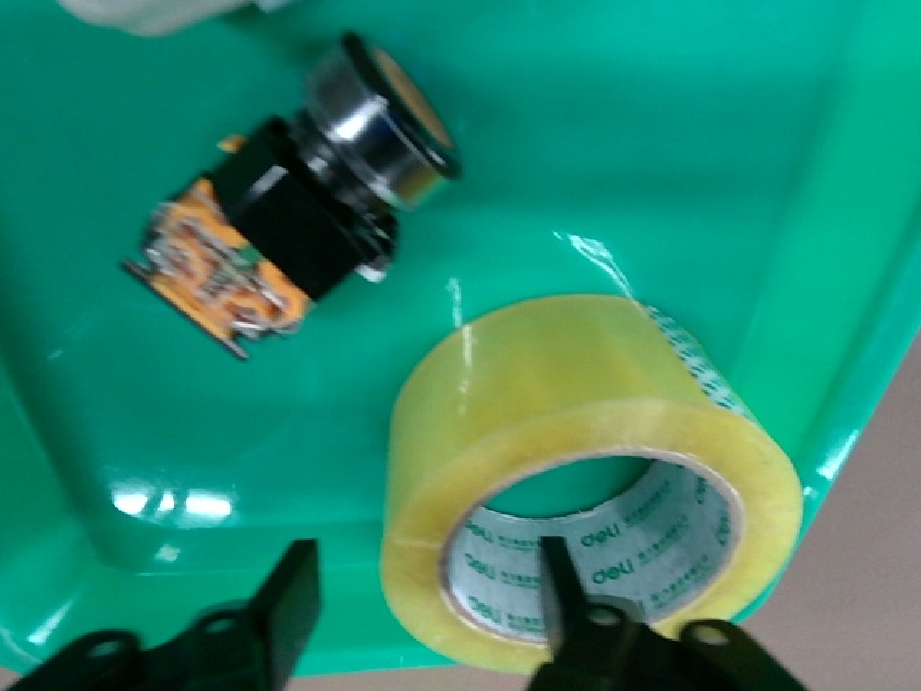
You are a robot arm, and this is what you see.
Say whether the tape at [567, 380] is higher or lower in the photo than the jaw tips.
higher

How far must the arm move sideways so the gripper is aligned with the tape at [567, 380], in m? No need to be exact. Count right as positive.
+0.03

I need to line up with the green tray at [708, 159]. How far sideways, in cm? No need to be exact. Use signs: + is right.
+7

